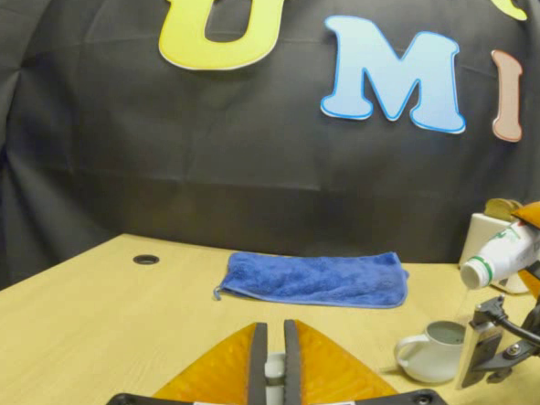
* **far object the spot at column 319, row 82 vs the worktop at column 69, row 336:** the spot at column 319, row 82
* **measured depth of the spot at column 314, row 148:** 68 cm
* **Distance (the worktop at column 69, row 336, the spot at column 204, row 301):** 23 cm
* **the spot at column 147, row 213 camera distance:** 72 cm
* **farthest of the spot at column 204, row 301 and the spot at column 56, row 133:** the spot at column 56, row 133
